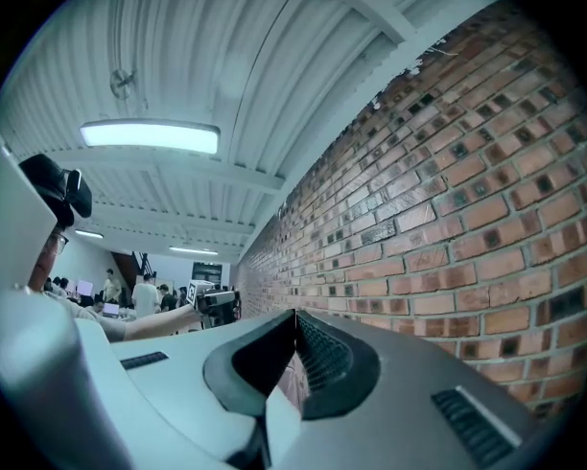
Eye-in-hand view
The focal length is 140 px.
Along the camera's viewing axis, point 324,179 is 789 mm out.
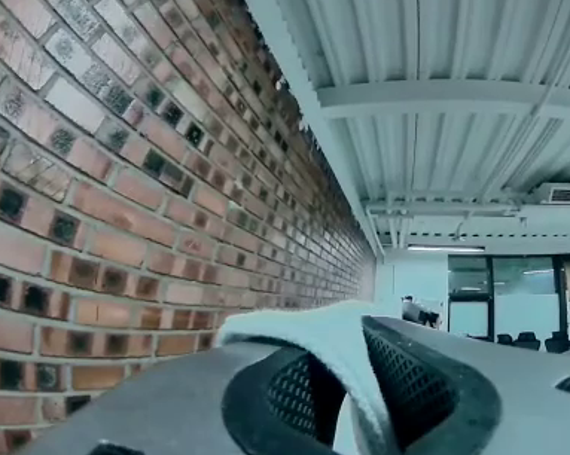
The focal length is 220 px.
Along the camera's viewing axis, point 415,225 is 3241 mm out.
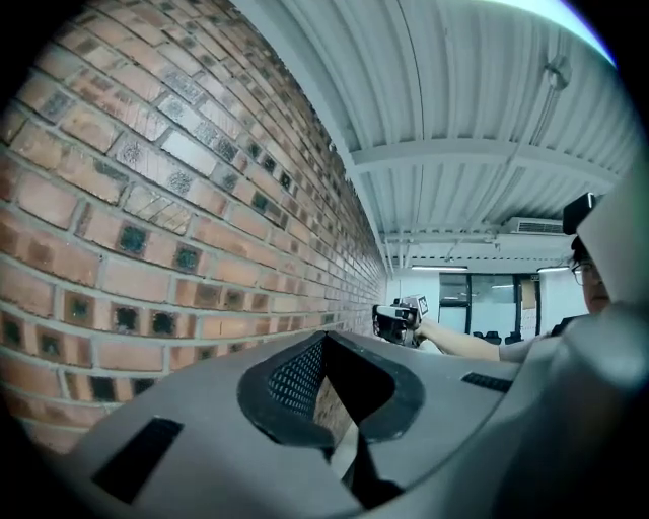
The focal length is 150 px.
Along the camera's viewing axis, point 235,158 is 281 mm out.
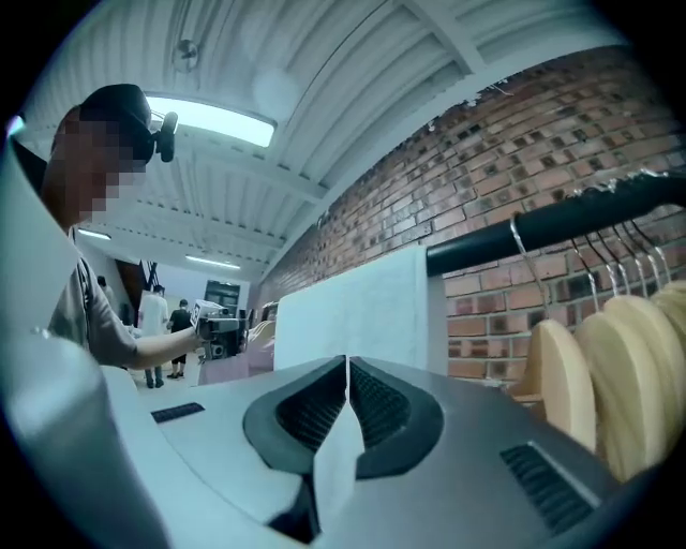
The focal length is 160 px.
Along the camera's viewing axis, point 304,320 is 254 mm out.
